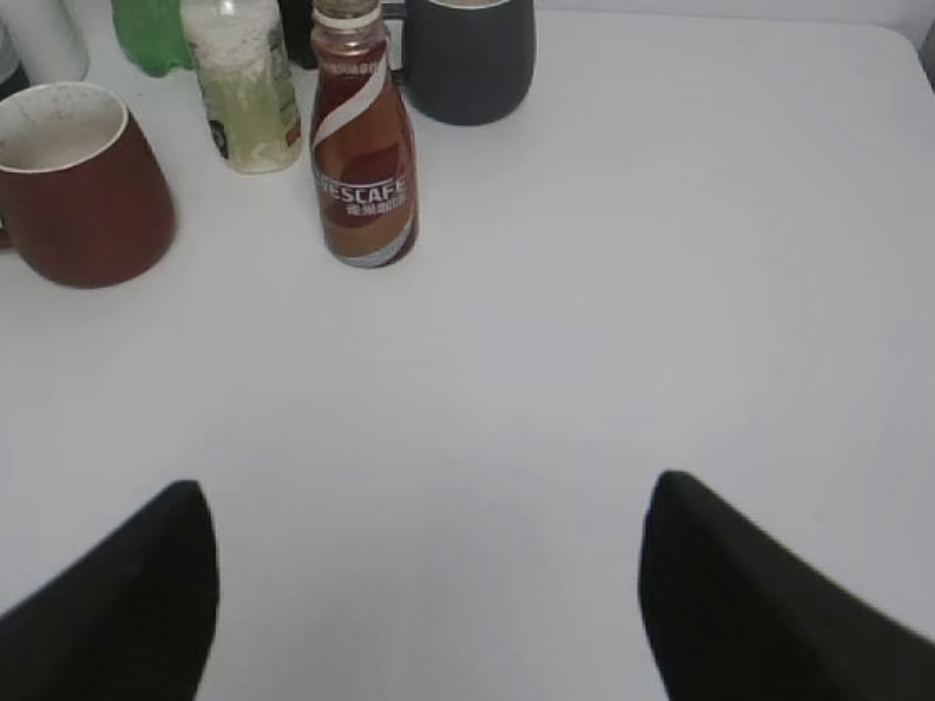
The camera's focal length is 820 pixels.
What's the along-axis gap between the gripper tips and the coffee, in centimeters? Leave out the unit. 32.1
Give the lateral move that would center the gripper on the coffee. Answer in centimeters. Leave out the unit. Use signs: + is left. 2.8
